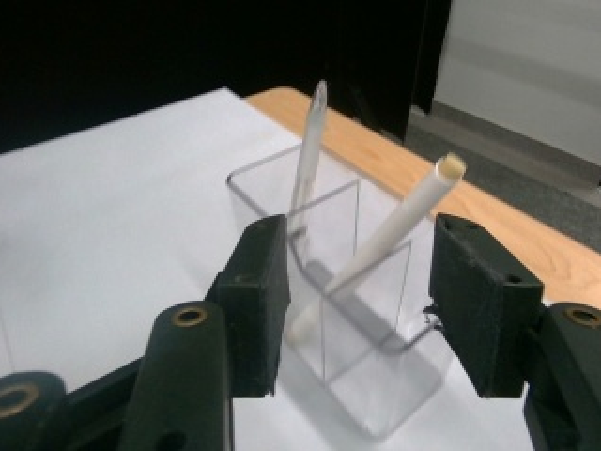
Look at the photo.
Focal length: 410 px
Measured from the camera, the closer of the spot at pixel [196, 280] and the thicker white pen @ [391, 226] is the thicker white pen @ [391, 226].
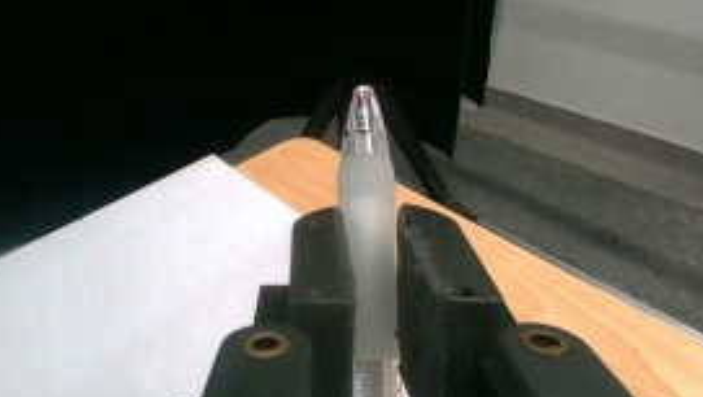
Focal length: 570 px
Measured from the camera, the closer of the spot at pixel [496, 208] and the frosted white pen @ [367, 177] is the frosted white pen @ [367, 177].
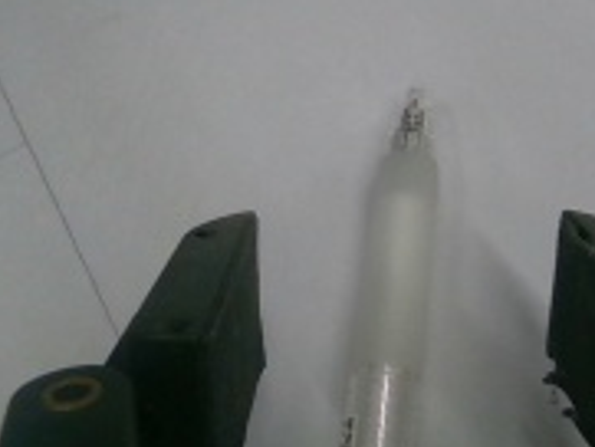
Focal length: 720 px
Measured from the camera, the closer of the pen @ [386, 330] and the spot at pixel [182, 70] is the pen @ [386, 330].
